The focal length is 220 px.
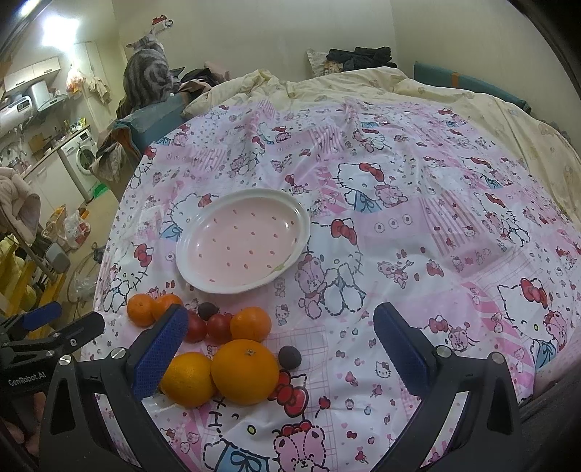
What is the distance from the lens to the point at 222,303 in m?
0.261

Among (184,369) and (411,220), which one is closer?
(184,369)

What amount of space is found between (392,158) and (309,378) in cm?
41.6

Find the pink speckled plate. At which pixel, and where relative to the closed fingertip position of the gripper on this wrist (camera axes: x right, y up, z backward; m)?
(196, 264), offset (-0.122, 0.004, -0.173)

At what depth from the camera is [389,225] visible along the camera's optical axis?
29.1cm

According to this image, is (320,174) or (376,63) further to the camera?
(376,63)

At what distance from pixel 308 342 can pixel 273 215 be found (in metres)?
0.207

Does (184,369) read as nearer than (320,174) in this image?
Yes

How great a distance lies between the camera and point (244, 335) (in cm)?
20.6

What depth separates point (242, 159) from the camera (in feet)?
1.595

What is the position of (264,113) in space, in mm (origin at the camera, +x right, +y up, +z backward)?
(-54, 409, -630)

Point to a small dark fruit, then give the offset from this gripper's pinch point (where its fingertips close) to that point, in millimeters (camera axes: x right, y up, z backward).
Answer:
(289, 357), offset (7, -74, -66)

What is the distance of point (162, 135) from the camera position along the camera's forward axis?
0.580 meters

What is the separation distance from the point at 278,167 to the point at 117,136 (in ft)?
1.485

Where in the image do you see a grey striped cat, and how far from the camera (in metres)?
(146, 78), 0.474 metres

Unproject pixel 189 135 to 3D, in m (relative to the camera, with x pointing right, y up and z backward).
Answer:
(-0.266, 0.307, -0.557)

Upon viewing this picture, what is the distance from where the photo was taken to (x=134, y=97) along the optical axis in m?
0.500

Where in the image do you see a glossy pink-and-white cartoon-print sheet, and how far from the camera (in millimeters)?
(417,225), 278 millimeters

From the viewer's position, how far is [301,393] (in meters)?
0.162

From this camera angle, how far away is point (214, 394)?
0.180 meters

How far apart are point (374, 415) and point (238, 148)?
58.2 centimetres
